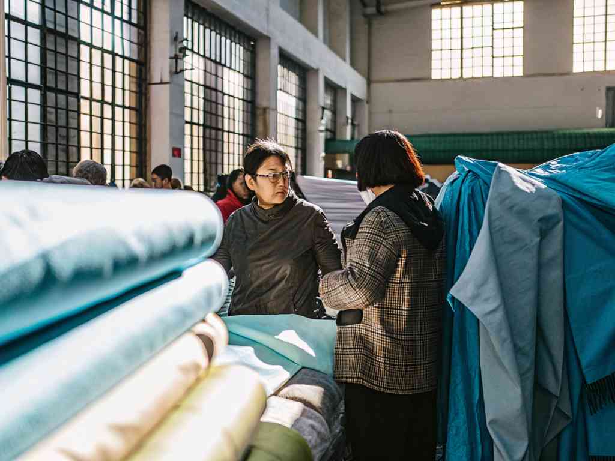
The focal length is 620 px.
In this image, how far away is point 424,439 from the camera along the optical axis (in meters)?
2.14

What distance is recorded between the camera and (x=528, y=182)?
6.69 feet

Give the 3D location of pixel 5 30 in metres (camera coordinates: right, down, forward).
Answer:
(-3.89, -2.58, 7.94)

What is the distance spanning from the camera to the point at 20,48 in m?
8.34

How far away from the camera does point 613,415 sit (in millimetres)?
1944

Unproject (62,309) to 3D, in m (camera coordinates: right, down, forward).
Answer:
(-0.25, 0.08, 0.63)

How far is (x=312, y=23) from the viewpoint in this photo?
20.5 metres

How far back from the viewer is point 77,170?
186 inches

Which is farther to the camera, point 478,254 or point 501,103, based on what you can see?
point 501,103

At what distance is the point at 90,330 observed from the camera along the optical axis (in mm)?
697

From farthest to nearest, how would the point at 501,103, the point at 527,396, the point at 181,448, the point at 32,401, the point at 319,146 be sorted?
the point at 501,103 > the point at 319,146 > the point at 527,396 > the point at 181,448 > the point at 32,401

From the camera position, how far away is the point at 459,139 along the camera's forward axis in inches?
957

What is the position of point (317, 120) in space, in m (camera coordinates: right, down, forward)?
(0.33, -3.68, 20.53)

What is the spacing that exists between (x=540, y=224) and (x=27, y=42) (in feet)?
27.4

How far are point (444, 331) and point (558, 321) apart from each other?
1.32 feet

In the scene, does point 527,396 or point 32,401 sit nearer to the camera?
point 32,401

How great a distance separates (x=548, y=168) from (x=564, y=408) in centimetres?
87

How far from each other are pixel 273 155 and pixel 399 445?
1.33 meters

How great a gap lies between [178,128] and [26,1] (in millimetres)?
3704

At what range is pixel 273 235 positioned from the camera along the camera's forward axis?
2.75 metres

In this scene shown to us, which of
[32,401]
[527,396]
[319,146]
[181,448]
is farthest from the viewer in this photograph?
[319,146]

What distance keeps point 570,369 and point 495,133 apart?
2342 centimetres
